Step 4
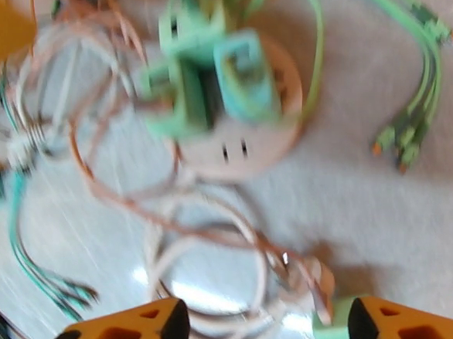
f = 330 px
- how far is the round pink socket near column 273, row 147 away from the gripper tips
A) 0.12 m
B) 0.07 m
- A
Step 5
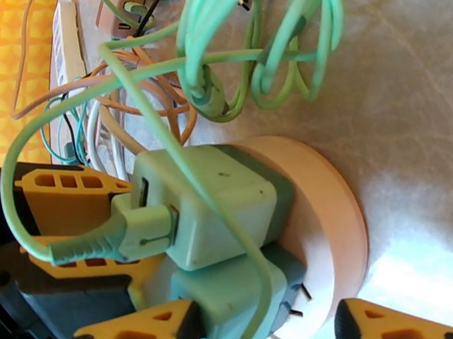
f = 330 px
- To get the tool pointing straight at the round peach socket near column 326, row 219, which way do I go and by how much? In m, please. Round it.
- Right 0.02 m, then up 0.01 m.
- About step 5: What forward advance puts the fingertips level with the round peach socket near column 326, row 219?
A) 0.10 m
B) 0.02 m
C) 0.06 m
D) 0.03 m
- D
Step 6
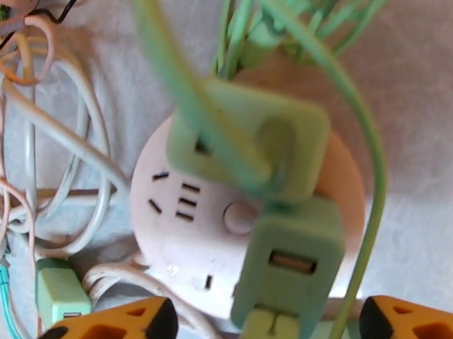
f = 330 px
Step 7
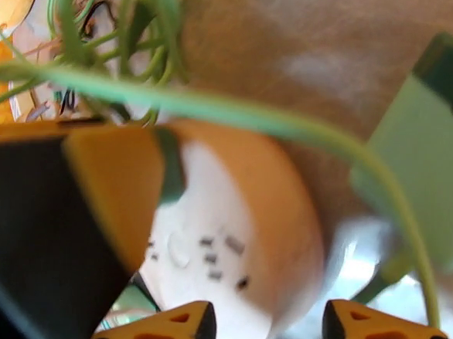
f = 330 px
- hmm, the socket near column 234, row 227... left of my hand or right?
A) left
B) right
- A
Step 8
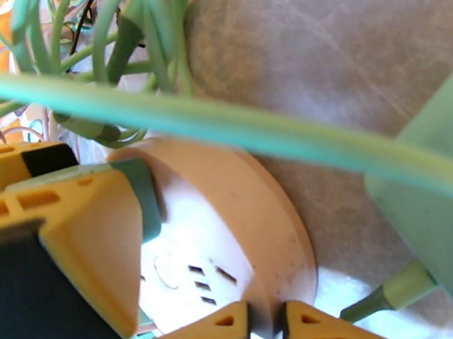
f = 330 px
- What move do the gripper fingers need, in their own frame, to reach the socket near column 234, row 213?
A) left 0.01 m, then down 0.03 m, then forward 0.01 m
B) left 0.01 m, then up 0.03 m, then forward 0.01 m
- B
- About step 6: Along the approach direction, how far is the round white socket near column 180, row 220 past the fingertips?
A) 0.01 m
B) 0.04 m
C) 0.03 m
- B
